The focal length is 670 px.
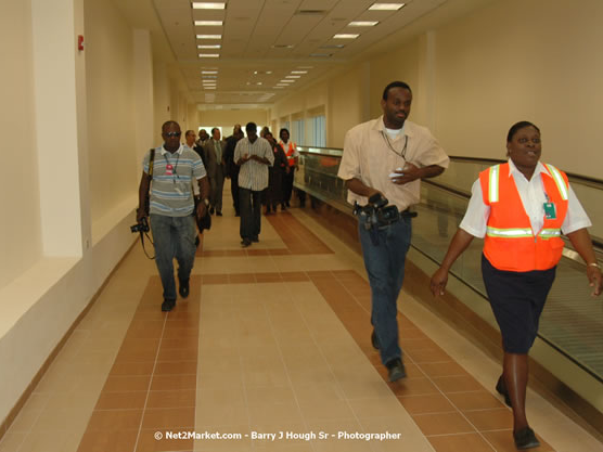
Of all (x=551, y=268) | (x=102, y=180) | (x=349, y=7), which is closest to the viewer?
(x=551, y=268)

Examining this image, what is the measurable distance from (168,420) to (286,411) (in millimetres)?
668

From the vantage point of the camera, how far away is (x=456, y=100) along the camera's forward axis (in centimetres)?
1419

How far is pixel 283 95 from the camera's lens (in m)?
35.3

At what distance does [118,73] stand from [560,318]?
902cm

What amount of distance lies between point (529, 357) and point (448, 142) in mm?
10916

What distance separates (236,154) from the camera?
10.0 meters

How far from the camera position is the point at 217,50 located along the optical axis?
17.4 meters

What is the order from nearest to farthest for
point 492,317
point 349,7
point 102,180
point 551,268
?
point 551,268, point 492,317, point 102,180, point 349,7

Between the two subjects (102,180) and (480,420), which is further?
(102,180)

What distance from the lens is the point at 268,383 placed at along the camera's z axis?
14.1ft

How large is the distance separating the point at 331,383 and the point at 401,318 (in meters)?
1.77

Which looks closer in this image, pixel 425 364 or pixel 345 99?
pixel 425 364

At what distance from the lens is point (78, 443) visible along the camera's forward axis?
3.42 metres

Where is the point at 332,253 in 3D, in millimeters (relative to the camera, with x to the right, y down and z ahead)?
(432, 379, 9304)

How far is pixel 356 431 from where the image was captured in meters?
3.58

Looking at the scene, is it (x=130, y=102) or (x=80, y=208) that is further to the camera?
(x=130, y=102)

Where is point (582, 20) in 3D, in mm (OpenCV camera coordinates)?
(3991, -2922, 9434)

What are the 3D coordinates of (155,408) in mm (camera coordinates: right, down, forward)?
(-851, 1064, 3885)

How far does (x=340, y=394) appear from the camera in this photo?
4.12 metres

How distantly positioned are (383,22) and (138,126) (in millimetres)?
5496

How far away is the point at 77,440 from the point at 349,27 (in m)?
12.3

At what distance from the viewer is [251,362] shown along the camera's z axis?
4692mm
